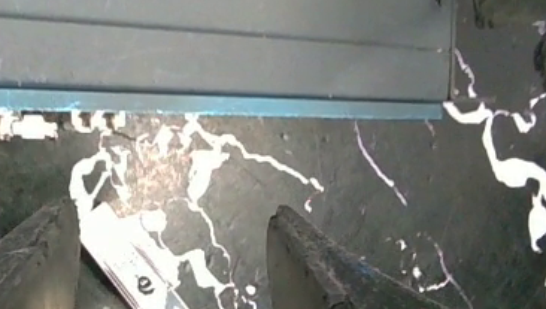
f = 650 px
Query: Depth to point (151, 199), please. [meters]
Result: The camera's distance to point (151, 199) comes out to 0.203 m.
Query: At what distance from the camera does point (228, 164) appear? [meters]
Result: The depth of point (228, 164) is 0.217 m.
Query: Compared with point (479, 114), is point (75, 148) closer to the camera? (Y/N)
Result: Y
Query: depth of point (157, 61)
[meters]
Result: The z-distance from the camera to point (157, 61) is 0.156 m.
